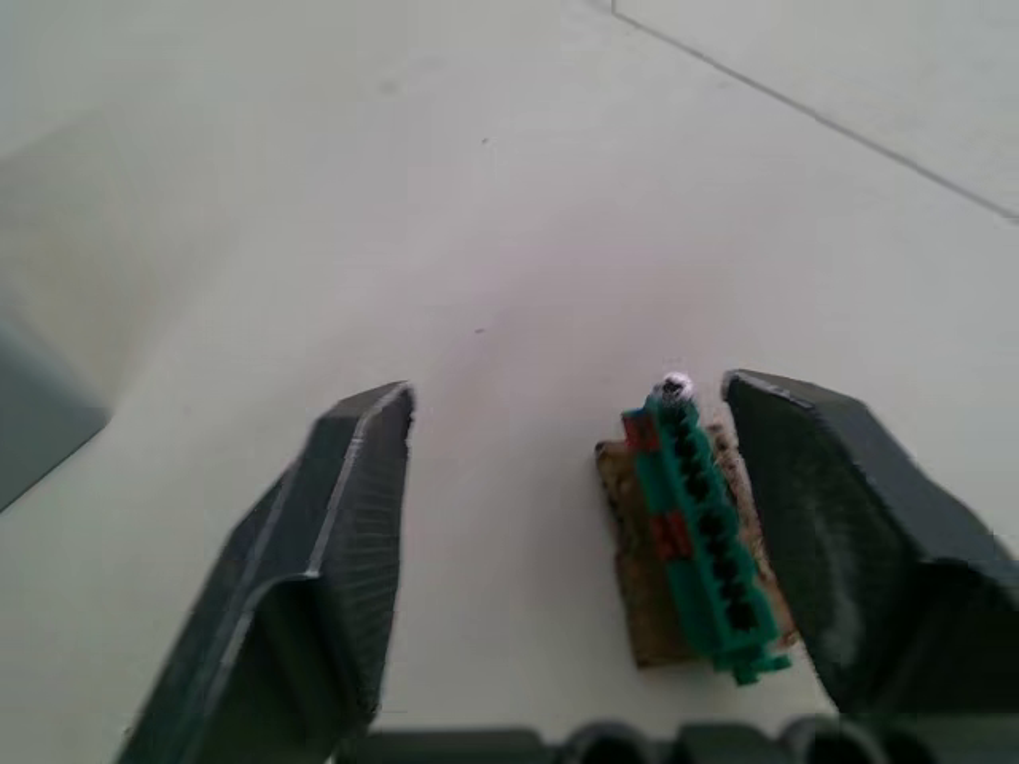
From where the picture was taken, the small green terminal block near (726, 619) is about 9.8 centimeters away.
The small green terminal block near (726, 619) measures 1.4 centimeters across.
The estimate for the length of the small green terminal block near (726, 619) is 5.0 centimeters.
